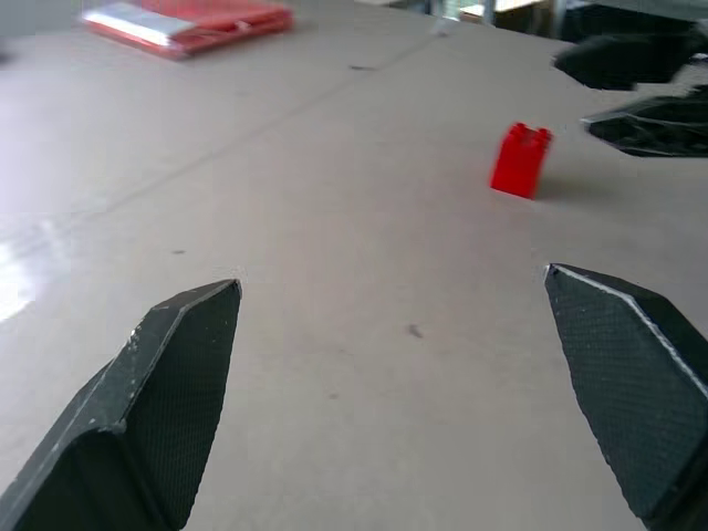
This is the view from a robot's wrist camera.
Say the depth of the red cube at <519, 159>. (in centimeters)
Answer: ~30.0 centimeters
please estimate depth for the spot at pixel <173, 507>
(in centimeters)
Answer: ~6.7 centimeters
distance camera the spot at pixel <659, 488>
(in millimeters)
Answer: ~64 millimeters
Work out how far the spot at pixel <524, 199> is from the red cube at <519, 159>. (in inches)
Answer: ~1.2 inches
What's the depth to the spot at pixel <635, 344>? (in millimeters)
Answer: ~70 millimeters
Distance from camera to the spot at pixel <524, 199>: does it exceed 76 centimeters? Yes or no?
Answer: no
